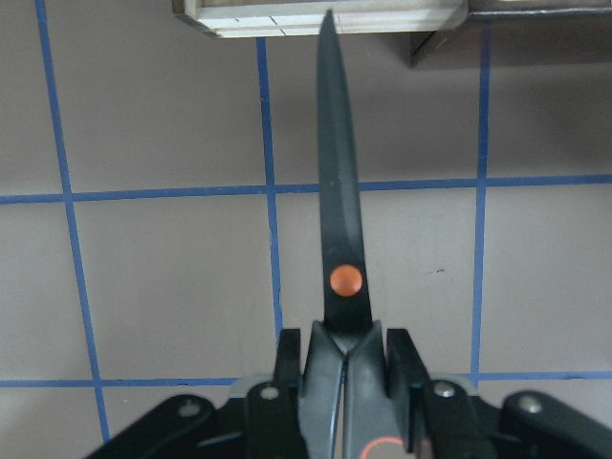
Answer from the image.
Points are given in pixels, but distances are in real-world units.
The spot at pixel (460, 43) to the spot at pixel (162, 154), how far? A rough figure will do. 0.33 metres.
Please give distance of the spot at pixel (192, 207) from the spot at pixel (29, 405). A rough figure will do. 0.34 metres.
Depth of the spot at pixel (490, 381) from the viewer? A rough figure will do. 0.54 metres.
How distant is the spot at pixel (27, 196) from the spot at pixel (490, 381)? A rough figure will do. 0.59 metres.
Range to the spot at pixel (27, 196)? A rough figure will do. 0.52 metres.
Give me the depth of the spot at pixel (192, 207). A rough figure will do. 0.51 metres.
